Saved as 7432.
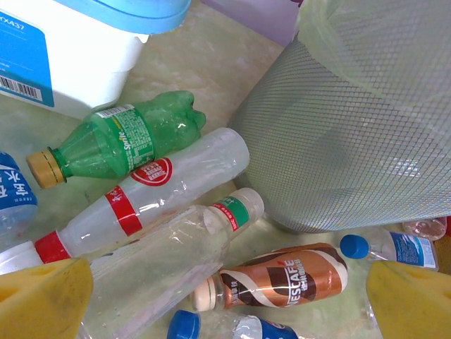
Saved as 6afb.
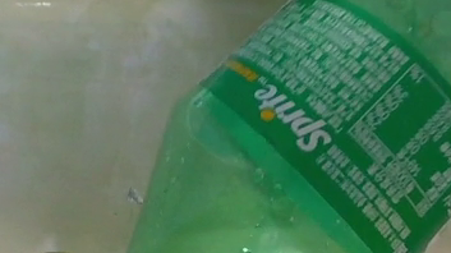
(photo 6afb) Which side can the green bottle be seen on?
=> right
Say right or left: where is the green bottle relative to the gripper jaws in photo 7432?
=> left
